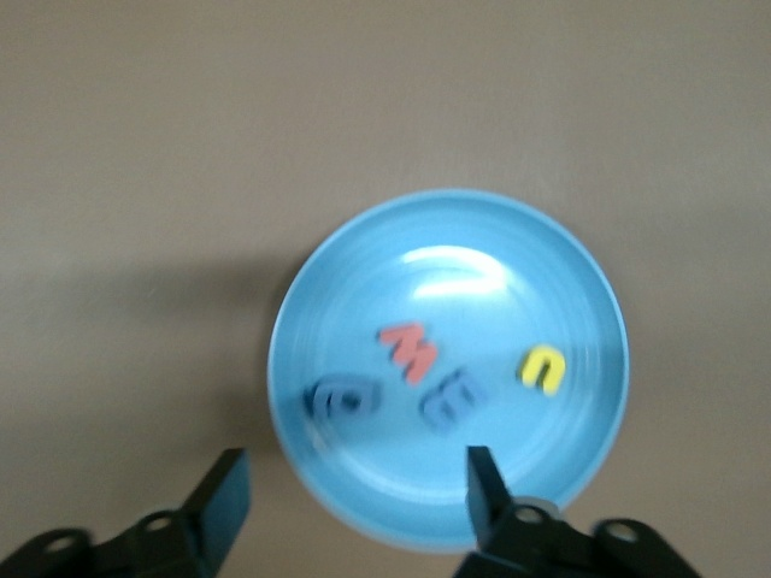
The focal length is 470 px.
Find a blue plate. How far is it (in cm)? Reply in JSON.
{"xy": [451, 324], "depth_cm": 26.8}
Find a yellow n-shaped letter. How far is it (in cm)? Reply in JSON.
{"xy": [542, 367], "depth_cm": 27.1}
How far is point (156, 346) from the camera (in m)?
0.264
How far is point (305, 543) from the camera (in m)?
0.276
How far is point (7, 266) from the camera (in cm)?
25.7
